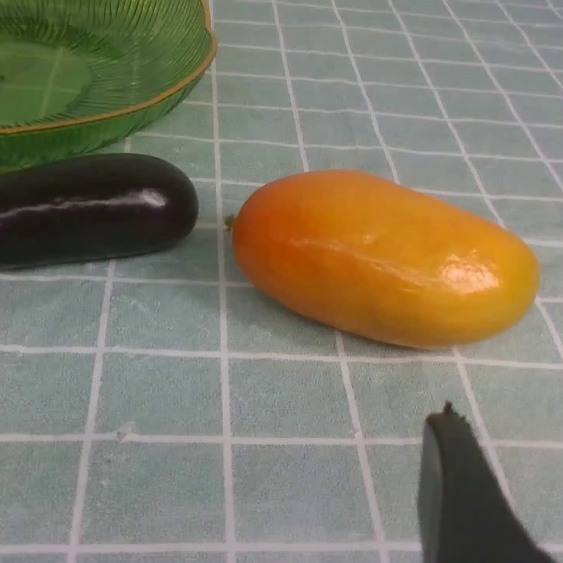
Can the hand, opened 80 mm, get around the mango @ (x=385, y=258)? yes
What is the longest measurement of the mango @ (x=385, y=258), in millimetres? 117 mm
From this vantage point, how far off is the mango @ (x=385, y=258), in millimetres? 261 mm
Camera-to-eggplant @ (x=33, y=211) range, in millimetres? 286 mm
